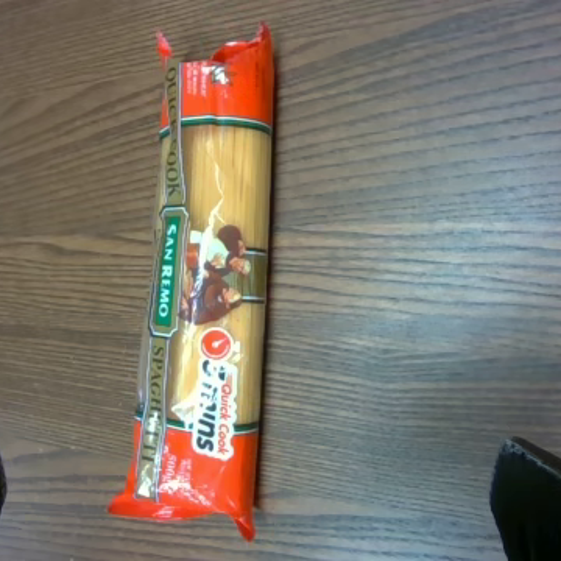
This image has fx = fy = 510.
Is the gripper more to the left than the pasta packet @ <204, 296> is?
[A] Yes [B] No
[B]
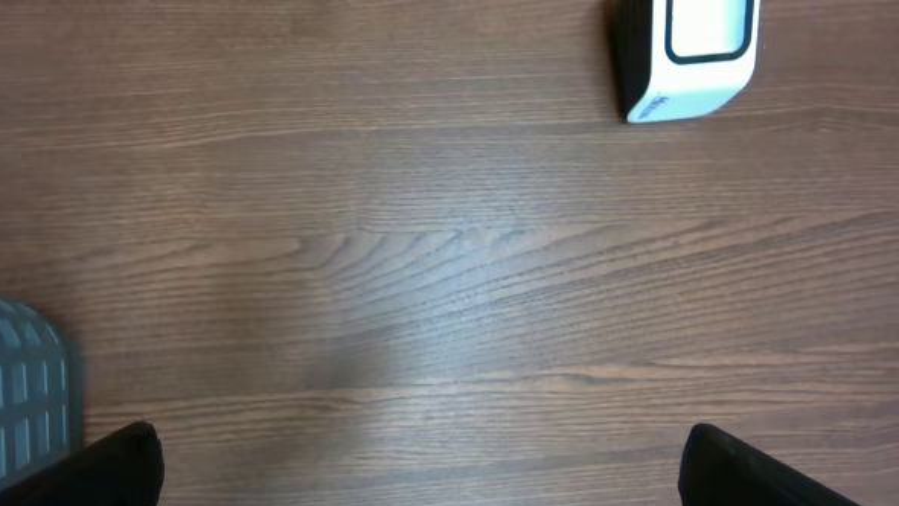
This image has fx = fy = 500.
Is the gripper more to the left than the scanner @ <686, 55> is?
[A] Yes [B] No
[A]
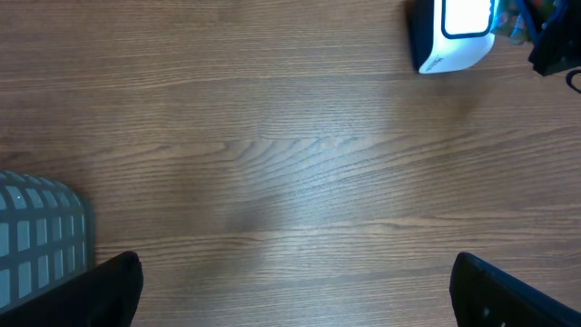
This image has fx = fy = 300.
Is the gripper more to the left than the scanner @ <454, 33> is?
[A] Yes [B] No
[A]
